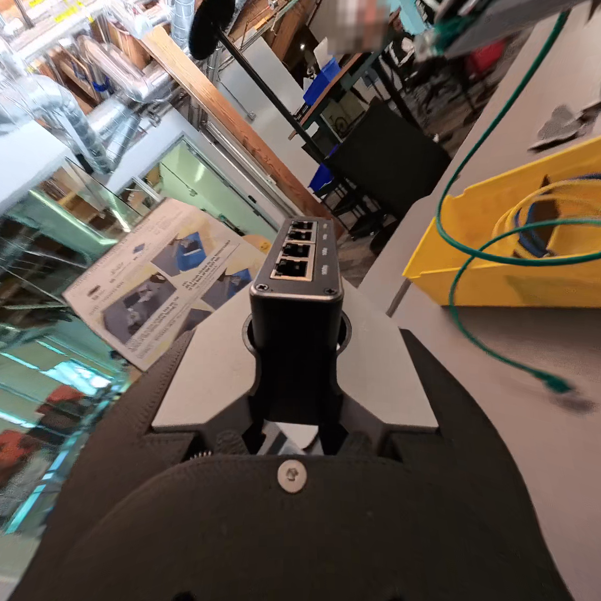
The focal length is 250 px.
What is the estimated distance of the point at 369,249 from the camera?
2452 mm

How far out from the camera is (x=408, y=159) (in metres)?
1.014

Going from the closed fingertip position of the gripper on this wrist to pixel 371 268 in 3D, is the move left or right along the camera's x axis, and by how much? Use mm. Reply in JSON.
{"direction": "right", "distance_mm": 209}

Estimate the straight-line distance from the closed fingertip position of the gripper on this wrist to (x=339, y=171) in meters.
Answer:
0.914

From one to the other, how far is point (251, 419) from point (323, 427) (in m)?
0.042

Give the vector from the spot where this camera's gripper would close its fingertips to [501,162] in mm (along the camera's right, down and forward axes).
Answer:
(531, -350, 512)

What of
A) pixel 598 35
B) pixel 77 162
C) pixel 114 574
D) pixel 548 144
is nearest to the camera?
pixel 114 574

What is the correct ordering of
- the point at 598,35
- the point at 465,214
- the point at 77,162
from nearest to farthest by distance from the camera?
the point at 465,214 → the point at 598,35 → the point at 77,162

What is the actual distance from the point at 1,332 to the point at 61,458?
285.5 cm

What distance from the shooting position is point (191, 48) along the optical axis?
4.969 feet

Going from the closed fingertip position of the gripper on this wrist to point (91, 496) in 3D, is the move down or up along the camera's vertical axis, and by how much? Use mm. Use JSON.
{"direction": "down", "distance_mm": 54}

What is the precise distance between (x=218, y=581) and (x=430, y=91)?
5.652 meters

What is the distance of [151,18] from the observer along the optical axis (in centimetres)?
208.8

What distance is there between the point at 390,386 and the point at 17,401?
21.175 feet

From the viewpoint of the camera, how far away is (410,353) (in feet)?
0.272

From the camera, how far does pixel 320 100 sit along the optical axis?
201.8 centimetres

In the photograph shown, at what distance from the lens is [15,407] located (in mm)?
4043

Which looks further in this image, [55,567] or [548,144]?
[548,144]

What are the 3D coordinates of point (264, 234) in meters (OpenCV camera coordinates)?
(-0.657, -1.225, 4.665)

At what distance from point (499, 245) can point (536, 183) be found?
0.104 metres

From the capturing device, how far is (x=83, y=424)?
3.653 meters

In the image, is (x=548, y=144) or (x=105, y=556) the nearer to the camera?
(x=105, y=556)

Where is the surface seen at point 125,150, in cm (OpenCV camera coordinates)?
(-207.1, -177.5, 298.2)

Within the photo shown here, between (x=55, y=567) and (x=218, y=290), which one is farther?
(x=218, y=290)

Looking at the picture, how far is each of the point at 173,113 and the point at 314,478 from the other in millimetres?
4736

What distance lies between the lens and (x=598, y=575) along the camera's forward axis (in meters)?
0.194

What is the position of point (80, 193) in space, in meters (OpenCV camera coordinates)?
(-2.678, -1.296, 3.066)
